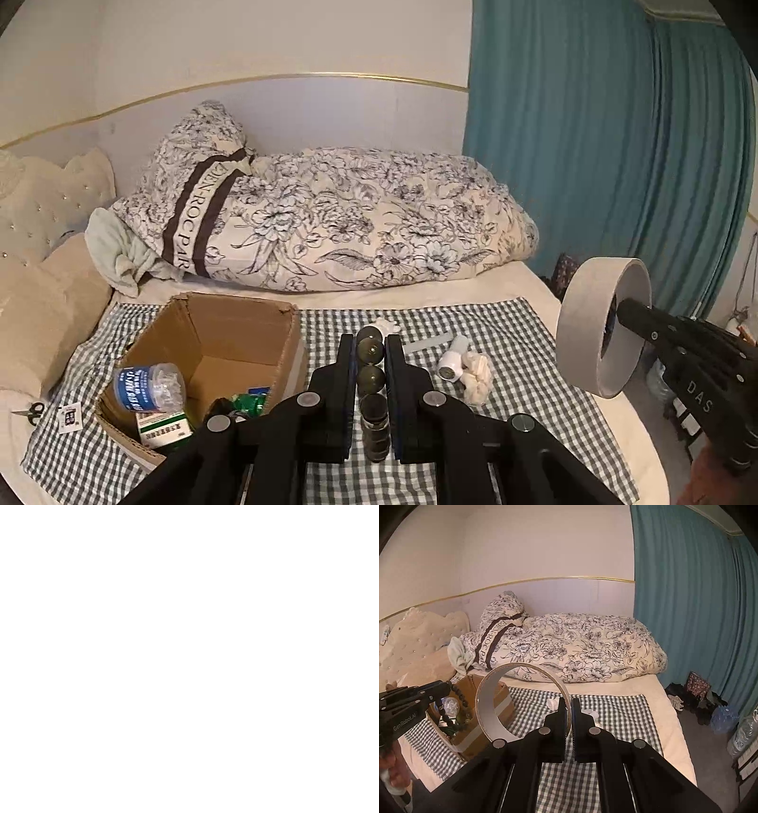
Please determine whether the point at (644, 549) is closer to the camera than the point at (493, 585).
Yes.
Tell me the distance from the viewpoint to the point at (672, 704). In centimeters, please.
Looks like 126.0 centimeters.
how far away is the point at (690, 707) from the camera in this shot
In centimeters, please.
That's 117.3 centimeters.
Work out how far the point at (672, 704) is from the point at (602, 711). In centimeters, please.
They're about 127.3 centimeters apart.
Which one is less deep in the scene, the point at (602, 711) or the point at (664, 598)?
Closer: the point at (602, 711)
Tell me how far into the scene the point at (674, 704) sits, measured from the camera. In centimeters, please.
About 123.8 centimeters from the camera.
